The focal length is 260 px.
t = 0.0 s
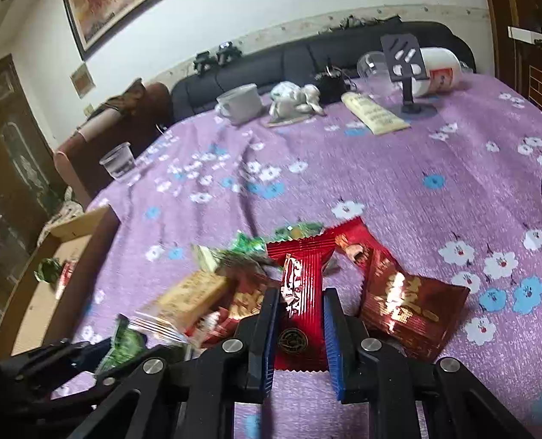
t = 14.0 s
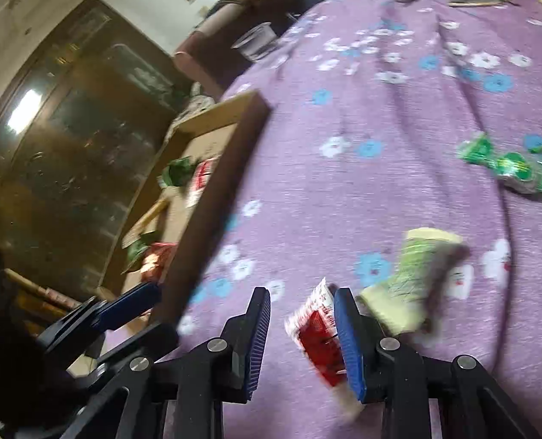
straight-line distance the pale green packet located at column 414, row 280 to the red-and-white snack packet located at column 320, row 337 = 5.4 cm
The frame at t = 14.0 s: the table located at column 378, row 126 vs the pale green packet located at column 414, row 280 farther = The table
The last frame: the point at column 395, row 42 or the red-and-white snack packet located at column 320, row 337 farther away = The point at column 395, row 42
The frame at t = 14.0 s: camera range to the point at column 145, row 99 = 273.0 cm
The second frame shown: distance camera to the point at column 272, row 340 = 15.7 cm
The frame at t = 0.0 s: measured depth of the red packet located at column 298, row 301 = 11.4 cm
